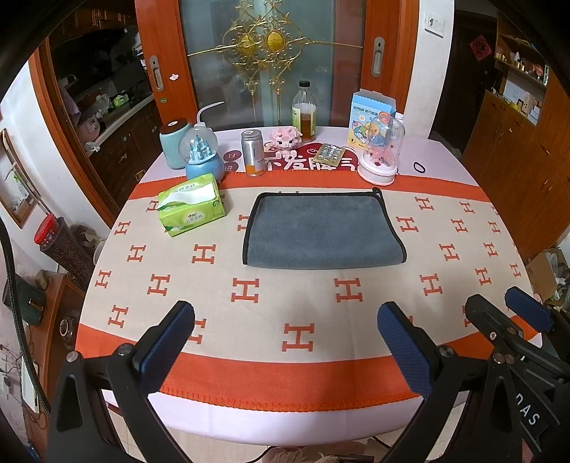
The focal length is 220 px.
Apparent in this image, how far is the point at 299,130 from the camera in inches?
24.01

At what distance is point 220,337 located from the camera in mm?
310

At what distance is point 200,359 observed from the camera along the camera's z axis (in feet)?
0.939

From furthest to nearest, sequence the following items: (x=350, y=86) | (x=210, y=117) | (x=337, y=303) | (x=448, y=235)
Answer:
(x=210, y=117) → (x=350, y=86) → (x=448, y=235) → (x=337, y=303)

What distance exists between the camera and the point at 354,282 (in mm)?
360

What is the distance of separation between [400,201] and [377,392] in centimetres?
42.1

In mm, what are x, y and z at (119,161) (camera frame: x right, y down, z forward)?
(-1156, -561, 1151)

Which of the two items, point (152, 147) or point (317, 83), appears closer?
point (317, 83)

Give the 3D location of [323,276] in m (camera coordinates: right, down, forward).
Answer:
(0.068, 0.061, 0.368)

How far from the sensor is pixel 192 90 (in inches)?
23.72

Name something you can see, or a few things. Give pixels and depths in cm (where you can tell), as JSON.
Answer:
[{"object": "bottle", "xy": [305, 112], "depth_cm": 56.0}, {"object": "domed toy", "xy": [381, 153], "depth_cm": 46.0}, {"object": "silver can", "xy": [253, 153], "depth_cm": 49.1}, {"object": "black hair tie", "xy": [420, 167]}, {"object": "patterned tablecloth", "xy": [249, 321], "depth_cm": 32.6}, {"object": "green tissue pack", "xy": [192, 208], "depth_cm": 40.2}]

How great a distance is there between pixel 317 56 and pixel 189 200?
642 mm

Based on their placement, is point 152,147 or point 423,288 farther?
point 152,147

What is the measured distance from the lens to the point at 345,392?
9.94 inches

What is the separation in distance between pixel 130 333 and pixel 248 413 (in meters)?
0.251

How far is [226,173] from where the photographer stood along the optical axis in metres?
0.553

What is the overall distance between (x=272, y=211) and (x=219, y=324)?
244 millimetres

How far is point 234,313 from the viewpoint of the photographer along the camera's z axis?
0.334 m
